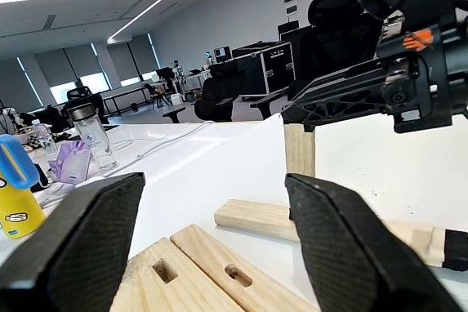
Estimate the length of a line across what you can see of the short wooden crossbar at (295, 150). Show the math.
Actual size ~ 2.2 cm
Opposite edges: (285, 150), (314, 150)
Size in the image = 314 - 285 = 29 px
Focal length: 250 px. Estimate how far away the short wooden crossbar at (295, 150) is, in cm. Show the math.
Depth = focal length * actual size / size in the image = 250 * 2.2 / 29 = 19.0 cm
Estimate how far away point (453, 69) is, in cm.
13.3
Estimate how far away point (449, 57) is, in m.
0.129
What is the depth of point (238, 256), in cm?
23.6
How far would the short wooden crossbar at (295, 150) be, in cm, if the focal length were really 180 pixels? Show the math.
Depth = focal length * actual size / size in the image = 180 * 2.2 / 29 = 13.7 cm
